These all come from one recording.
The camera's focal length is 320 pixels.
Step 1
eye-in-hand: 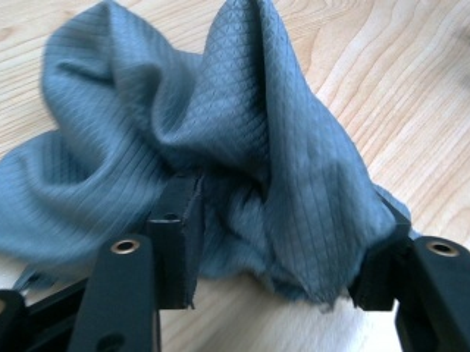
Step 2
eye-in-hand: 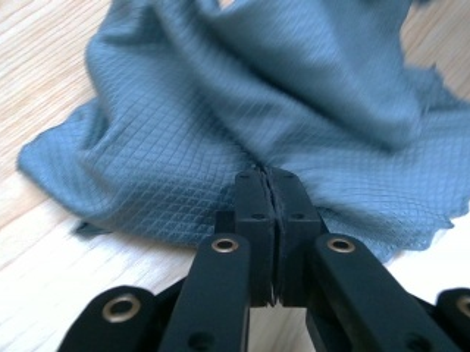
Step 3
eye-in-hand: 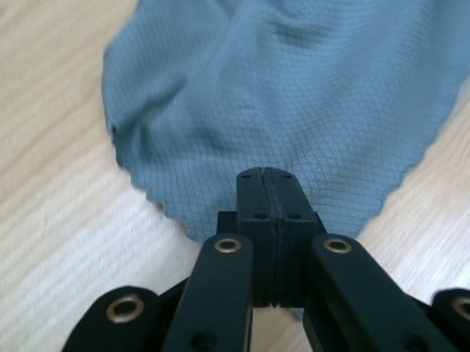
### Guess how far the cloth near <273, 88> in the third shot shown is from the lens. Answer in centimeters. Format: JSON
{"answer_cm": 14.5}

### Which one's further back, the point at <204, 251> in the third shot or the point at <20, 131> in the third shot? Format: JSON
{"answer": "point at <20, 131> in the third shot"}

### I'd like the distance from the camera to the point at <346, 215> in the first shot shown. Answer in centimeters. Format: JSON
{"answer_cm": 7.7}

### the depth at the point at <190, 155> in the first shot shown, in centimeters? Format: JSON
{"answer_cm": 9.4}

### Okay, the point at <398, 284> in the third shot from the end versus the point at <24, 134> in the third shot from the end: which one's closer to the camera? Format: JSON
{"answer": "point at <398, 284> in the third shot from the end"}

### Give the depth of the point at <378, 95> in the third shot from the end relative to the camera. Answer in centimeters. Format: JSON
{"answer_cm": 18.7}

